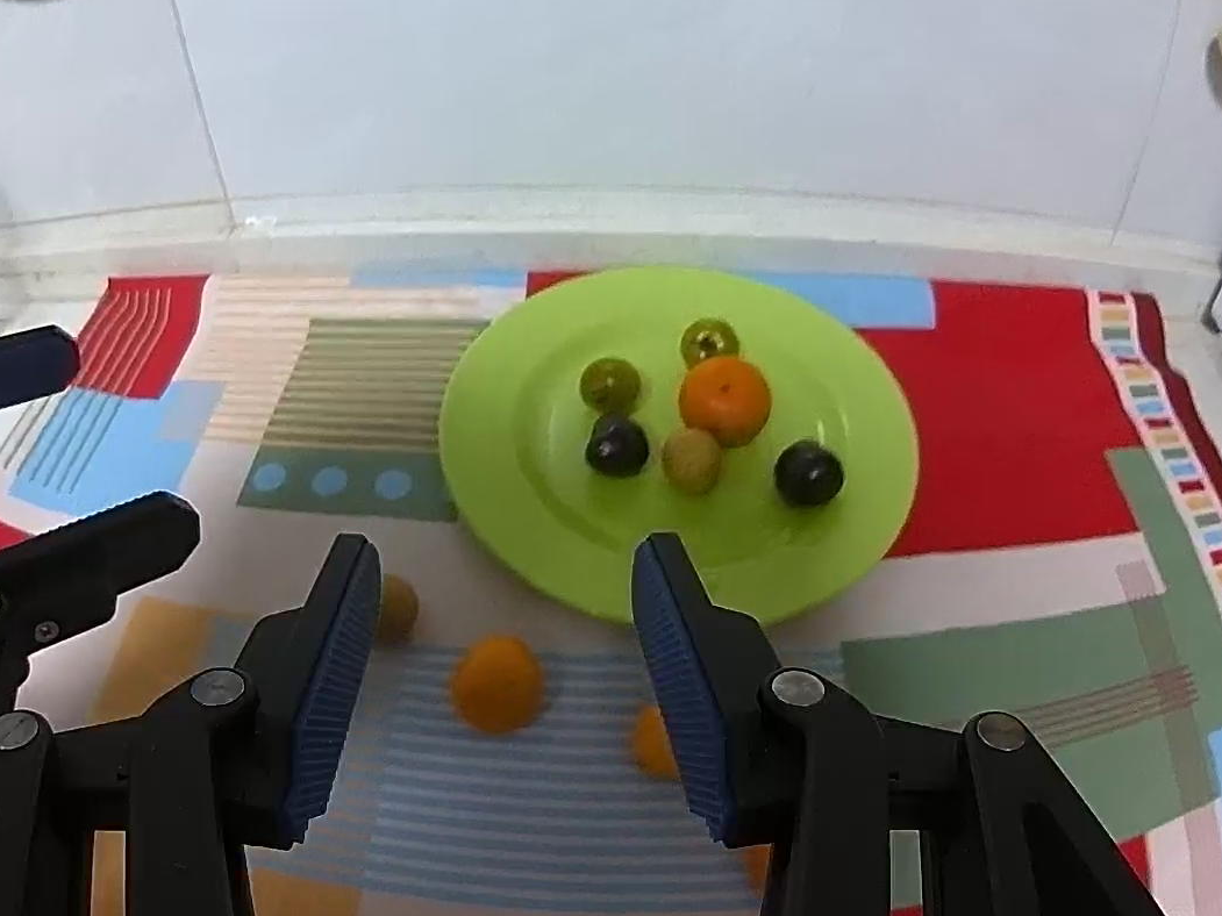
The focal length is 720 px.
Q: A caption banner slides in from one edge of the photo. From which edge, top or bottom, must it come to cover the orange fruit at (724, 395) before the smaller orange at (647, 752)?
A: top
Q: Which has less clearance from the photo's top edge, the orange fruit at (724, 395) or the smaller orange at (647, 752)?
A: the orange fruit
Q: Comparing closeness to the camera, which of these claims is accurate: the smaller orange at (647, 752) is nearer or the orange fruit at (724, 395) is nearer?
A: the smaller orange is nearer
